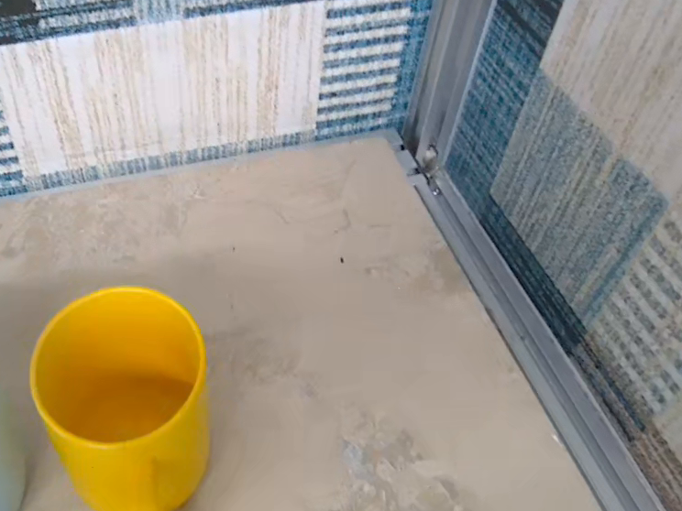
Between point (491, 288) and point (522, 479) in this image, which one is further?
point (491, 288)

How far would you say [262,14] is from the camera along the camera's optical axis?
46.7 cm

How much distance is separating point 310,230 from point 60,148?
0.214 meters

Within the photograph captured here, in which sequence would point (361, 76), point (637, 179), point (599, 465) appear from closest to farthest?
point (637, 179) < point (599, 465) < point (361, 76)

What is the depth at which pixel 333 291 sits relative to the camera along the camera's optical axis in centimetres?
43.6

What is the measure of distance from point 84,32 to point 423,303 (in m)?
0.299

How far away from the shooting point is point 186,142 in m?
0.515

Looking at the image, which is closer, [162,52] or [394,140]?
[162,52]

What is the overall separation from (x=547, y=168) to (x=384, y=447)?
0.223 metres

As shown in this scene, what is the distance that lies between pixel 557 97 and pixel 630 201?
85mm

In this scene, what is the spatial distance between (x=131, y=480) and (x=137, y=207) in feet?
0.821

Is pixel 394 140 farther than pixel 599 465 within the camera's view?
Yes

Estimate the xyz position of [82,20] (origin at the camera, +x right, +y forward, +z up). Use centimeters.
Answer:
(-18.5, 41.5, 15.8)

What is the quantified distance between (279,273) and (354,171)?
0.119m

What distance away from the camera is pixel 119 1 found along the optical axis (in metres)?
0.417

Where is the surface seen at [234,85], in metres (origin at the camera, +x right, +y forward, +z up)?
(-0.089, 0.498, 0.129)

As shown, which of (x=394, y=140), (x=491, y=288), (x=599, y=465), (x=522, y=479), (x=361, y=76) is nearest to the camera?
(x=522, y=479)

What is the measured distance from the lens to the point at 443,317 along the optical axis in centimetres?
43.6

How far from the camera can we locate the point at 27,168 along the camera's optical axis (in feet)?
1.555

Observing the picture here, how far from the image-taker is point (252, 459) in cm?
35.1

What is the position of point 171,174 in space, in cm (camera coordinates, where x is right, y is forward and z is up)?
(-13.8, 48.5, 6.2)

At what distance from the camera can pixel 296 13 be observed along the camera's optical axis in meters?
0.476

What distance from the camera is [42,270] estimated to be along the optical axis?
410mm
